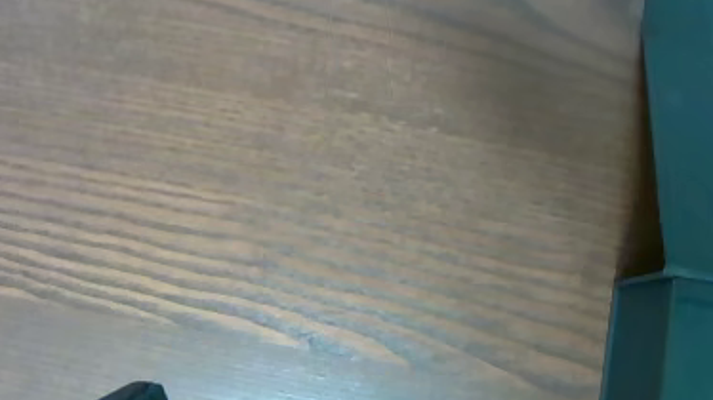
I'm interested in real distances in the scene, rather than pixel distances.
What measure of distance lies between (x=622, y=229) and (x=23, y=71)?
0.38 metres

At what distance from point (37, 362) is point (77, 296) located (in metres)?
0.04

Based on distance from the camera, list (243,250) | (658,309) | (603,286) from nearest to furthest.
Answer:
(658,309), (603,286), (243,250)

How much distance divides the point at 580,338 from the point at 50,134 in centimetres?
34.1

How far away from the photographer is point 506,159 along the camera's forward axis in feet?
1.22

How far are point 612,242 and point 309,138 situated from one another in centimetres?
19.5

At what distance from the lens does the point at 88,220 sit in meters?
0.39

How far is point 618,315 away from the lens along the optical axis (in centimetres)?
34.2

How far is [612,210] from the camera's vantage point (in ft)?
1.18

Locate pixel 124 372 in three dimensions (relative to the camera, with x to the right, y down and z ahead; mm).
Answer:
(-129, 98, 373)

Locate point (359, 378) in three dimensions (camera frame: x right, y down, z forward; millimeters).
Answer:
(3, 102, 358)

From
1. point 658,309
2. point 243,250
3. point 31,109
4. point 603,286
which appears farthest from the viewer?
point 31,109

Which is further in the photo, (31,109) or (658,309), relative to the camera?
(31,109)

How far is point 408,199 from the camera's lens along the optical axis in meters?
0.38

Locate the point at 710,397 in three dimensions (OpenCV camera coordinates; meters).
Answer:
(0.206, 0.116, 0.334)

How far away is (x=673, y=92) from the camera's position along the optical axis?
0.35m

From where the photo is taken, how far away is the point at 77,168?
0.40 m

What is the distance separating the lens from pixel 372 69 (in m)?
0.39

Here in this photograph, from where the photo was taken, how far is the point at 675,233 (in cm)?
28.5

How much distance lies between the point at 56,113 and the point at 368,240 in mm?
207

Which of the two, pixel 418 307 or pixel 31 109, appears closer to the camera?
pixel 418 307
